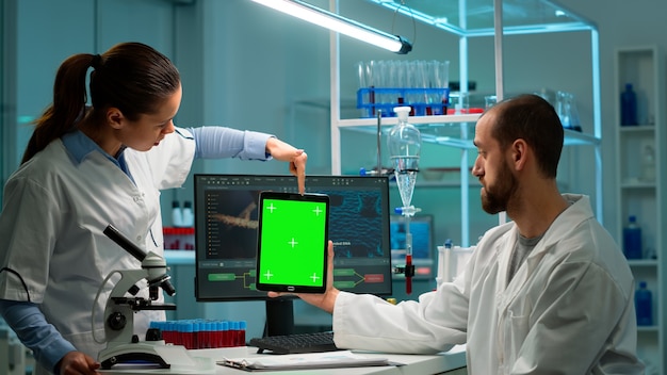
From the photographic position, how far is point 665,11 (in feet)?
21.5

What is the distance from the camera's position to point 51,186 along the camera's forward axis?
215cm

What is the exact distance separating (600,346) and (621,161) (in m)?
4.51

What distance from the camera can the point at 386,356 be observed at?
254 centimetres

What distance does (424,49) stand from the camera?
729 cm

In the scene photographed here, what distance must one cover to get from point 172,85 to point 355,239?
2.97ft

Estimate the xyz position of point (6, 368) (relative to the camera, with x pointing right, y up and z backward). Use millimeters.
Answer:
(-1473, -815, -4316)

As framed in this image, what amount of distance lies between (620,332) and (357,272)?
97cm

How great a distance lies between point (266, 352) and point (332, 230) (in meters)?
0.47

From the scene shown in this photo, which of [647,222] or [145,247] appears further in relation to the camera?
[647,222]

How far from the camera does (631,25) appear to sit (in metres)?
6.65

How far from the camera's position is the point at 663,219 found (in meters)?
6.30

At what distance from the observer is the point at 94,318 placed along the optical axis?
2.14 metres

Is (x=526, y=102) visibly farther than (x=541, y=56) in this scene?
No

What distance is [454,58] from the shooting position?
724 cm

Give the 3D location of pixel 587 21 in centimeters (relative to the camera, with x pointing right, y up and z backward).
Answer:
(130, 85, -489)

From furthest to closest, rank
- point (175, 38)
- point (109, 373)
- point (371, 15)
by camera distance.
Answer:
point (371, 15), point (175, 38), point (109, 373)

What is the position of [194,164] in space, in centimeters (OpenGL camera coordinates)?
(-87, 14, -596)

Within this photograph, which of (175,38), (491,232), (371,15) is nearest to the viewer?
(491,232)

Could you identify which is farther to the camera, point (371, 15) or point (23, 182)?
point (371, 15)

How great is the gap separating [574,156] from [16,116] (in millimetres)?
3795

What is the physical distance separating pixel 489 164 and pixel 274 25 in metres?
4.39

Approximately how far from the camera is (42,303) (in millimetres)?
2160
